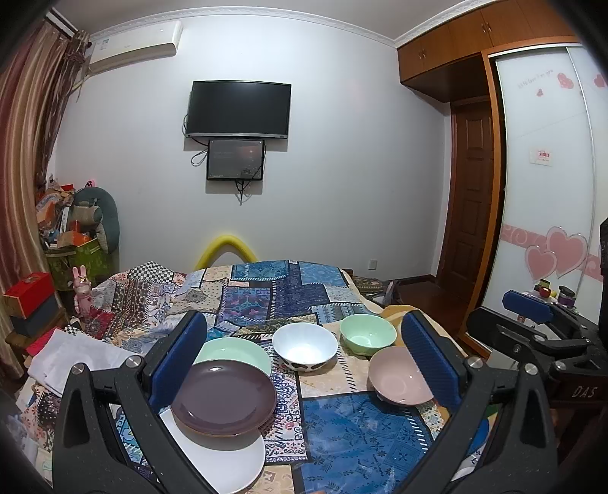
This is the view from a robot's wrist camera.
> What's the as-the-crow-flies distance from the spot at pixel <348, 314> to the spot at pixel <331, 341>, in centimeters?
Approx. 25.3 centimeters.
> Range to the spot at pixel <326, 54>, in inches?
Approx. 58.0 inches.
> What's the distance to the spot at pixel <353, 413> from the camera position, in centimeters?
Approx. 33.3 centimeters.
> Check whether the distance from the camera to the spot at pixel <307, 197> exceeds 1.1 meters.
Yes.
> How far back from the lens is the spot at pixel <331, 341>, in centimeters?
Approx. 49.7 centimeters.
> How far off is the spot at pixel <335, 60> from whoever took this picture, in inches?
Approx. 59.4 inches.
